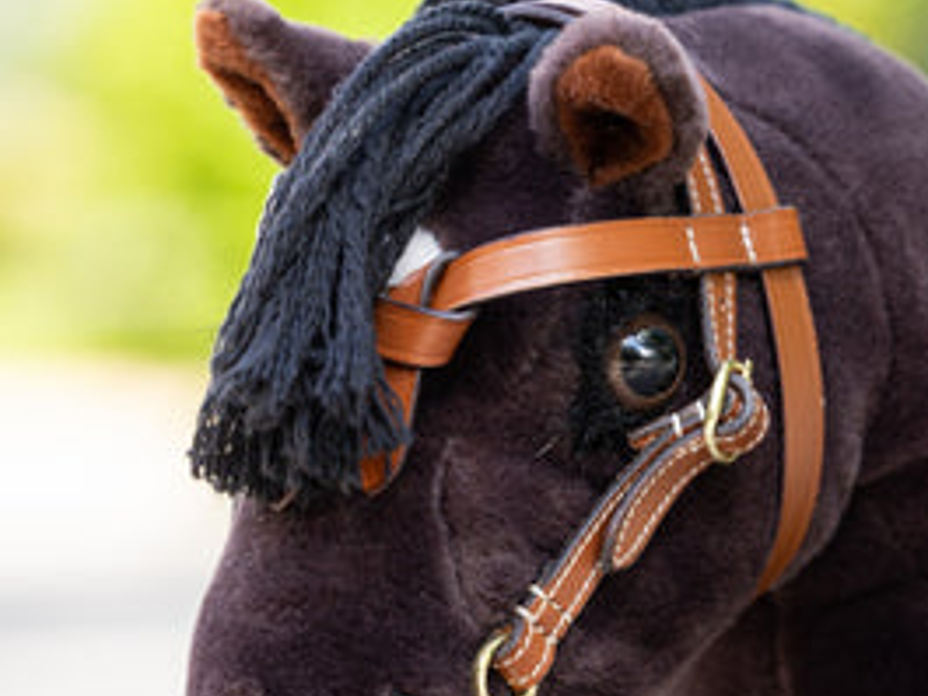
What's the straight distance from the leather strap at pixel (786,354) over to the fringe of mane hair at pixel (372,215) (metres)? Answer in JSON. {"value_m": 0.076}
